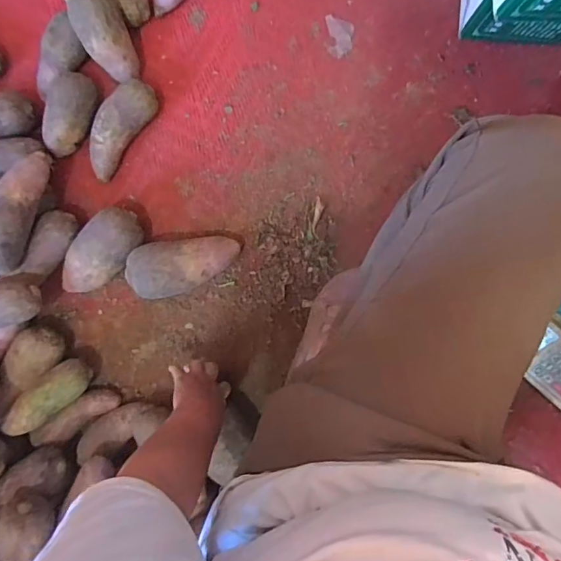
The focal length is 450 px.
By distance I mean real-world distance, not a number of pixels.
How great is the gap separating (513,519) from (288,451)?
175 millimetres

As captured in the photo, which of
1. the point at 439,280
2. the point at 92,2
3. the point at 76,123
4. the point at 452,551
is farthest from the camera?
the point at 76,123

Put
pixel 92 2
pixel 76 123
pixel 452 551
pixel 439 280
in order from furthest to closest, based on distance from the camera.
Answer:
pixel 76 123 → pixel 92 2 → pixel 439 280 → pixel 452 551

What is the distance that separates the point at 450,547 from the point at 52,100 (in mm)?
750

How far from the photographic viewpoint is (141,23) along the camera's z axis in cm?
70.6

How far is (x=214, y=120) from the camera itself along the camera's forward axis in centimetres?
73.7

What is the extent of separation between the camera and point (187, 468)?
1.388 feet

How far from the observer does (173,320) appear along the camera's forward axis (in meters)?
0.741

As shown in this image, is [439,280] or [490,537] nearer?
[490,537]

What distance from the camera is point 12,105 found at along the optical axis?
0.680 metres

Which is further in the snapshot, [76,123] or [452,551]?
[76,123]

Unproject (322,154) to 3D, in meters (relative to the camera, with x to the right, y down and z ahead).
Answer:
(0.068, -0.210, 0.733)

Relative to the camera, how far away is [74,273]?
0.688 meters

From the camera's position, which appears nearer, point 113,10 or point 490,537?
point 490,537

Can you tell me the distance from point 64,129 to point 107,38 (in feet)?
0.507

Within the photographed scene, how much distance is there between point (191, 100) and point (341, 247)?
1.148 feet

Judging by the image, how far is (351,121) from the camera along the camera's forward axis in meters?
0.734

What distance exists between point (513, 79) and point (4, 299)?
85.2 cm

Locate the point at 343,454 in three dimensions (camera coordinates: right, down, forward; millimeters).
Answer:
(49, 137, 377)

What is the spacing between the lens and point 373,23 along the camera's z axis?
0.724 m

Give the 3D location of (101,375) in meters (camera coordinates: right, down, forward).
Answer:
(-0.290, 0.150, 0.741)

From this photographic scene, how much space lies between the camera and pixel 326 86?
2.397 feet

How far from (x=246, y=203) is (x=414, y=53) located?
1.224 ft
